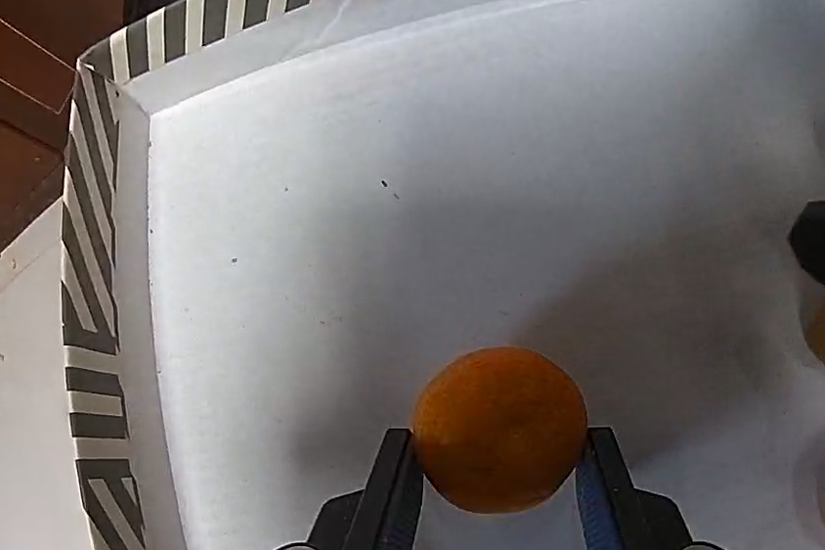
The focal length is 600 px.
Tell me how wide the brownish-orange fruit at (501, 423) is. Measure in cm. A rough figure will do. Leave out the unit. Answer: 3
How far from the camera would you say the brownish-orange fruit at (501, 423) is? Measure in cm. A rough figure will do. Leave out the unit. Answer: 10
